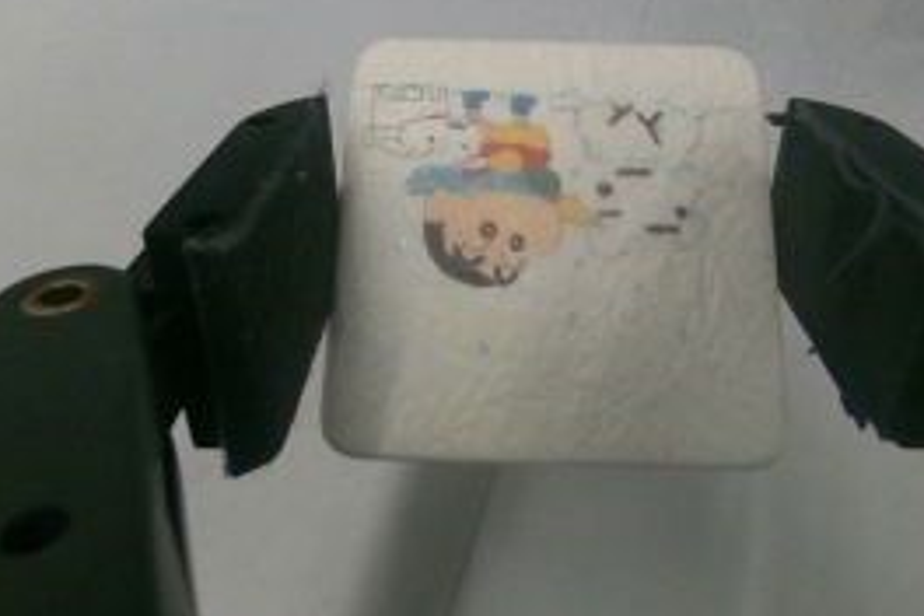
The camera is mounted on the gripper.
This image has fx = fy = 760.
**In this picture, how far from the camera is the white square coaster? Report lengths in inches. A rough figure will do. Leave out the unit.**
3

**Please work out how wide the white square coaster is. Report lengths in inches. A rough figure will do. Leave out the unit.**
2

